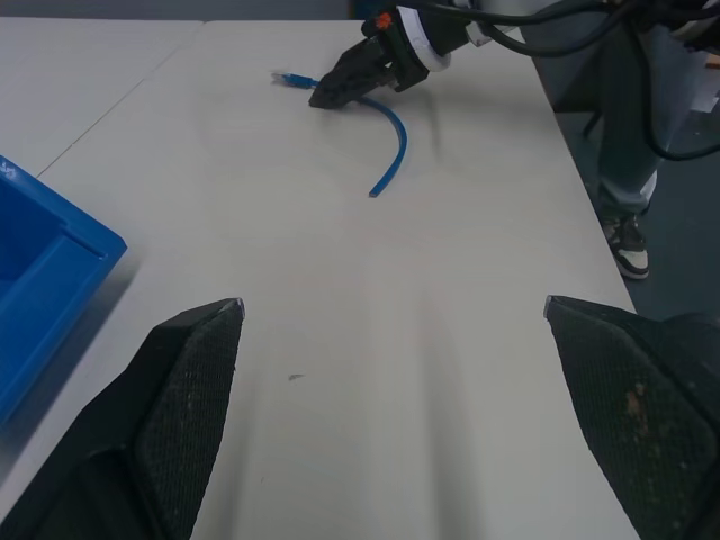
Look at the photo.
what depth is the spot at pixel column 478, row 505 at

The spot at pixel column 478, row 505 sits about 18.2 centimeters away.

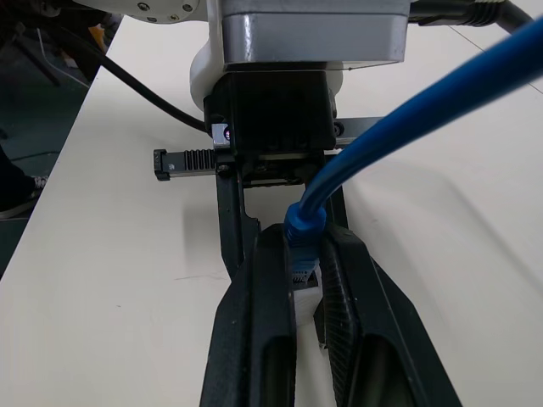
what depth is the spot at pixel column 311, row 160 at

The spot at pixel column 311, row 160 sits about 12.8 centimeters away.

